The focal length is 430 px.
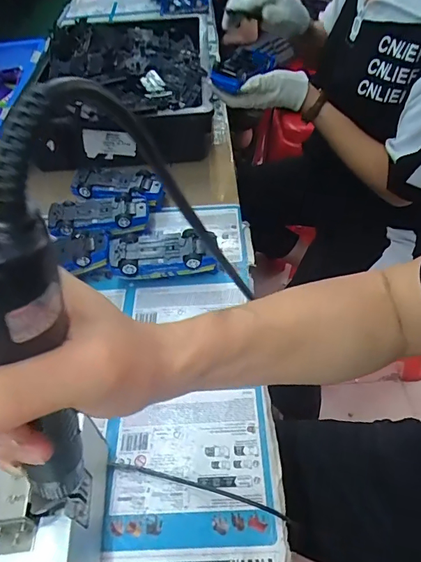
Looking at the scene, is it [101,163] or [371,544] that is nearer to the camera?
[371,544]

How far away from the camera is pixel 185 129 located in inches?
25.69

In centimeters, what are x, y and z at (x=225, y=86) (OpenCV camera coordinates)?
(2.2, -29.0, 63.2)

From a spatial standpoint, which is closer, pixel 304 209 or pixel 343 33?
pixel 343 33

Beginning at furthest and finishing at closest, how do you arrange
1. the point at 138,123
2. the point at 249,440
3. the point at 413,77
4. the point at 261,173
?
1. the point at 261,173
2. the point at 138,123
3. the point at 413,77
4. the point at 249,440

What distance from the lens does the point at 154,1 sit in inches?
58.10

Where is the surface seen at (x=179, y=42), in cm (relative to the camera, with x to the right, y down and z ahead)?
(-7.2, -55.0, 98.3)

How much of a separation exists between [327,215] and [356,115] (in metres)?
0.41

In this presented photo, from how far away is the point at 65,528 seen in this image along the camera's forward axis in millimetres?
282

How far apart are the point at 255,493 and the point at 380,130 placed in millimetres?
564

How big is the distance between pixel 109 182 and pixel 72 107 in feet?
0.44

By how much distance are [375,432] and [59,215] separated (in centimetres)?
51.5

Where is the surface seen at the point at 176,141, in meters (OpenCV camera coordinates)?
(-0.054, -0.221, 0.674)

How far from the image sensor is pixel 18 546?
27.7 cm

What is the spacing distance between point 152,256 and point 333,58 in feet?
1.80

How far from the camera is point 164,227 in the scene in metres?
0.60

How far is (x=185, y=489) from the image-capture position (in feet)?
1.21

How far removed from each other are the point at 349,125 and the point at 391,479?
0.51 m

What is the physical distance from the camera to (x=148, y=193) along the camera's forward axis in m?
0.60

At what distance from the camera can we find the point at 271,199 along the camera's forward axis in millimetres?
1057

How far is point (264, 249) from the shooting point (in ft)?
3.82

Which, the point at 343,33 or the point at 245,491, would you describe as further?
the point at 343,33

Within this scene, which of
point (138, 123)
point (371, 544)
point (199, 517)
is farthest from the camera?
point (138, 123)
